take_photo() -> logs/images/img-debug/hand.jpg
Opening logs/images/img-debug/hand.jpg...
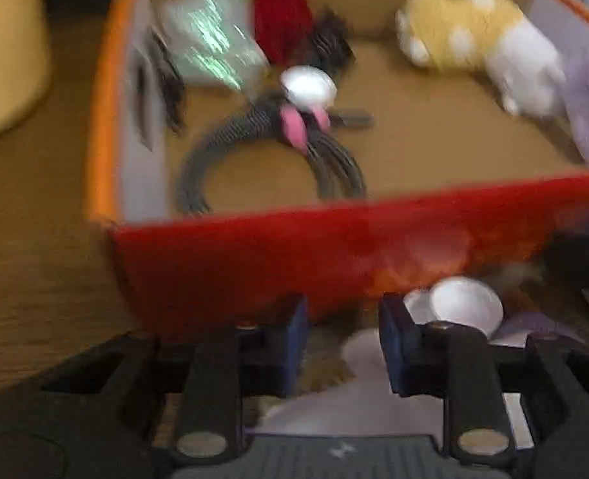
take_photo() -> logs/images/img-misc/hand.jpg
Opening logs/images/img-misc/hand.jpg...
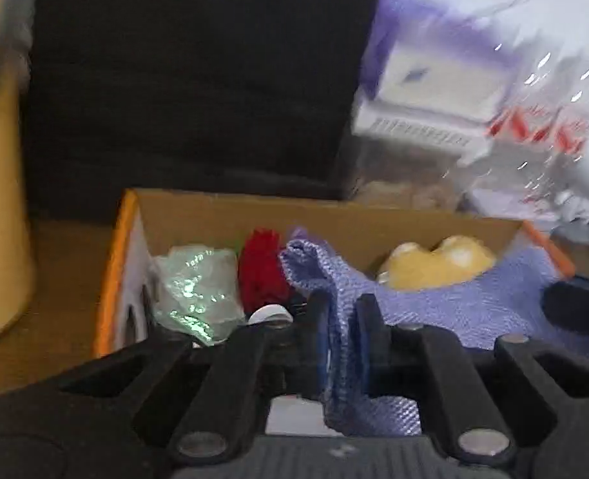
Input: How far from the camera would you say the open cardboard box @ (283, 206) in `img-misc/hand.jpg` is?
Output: 33.6 centimetres
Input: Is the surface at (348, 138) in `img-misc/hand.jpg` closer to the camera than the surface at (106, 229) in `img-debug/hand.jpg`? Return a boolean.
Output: False
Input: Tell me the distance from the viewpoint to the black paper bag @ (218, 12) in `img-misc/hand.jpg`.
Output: 30.6 centimetres
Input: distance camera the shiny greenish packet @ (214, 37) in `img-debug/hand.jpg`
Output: 25.5 centimetres
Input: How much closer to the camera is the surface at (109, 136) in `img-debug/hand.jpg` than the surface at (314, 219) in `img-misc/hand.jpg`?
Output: 19.4 centimetres
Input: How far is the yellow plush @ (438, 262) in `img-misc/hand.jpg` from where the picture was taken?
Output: 34.5 centimetres
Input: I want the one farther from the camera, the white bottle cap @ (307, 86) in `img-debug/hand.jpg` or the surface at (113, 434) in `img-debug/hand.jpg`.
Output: The white bottle cap @ (307, 86) in `img-debug/hand.jpg`
